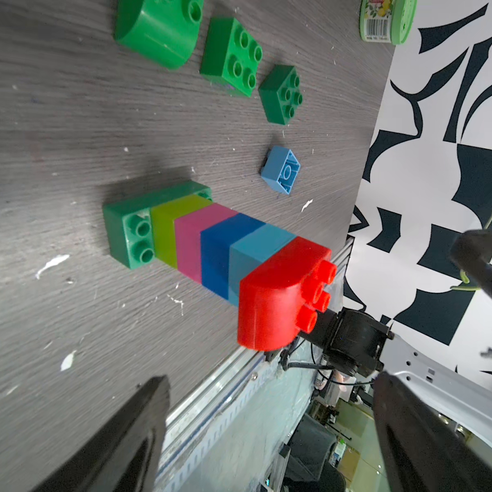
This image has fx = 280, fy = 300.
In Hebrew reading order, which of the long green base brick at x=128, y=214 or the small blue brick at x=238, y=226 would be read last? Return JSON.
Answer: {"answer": "the long green base brick"}
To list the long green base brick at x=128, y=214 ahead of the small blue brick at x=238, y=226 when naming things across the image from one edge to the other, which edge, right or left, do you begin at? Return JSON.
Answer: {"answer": "left"}
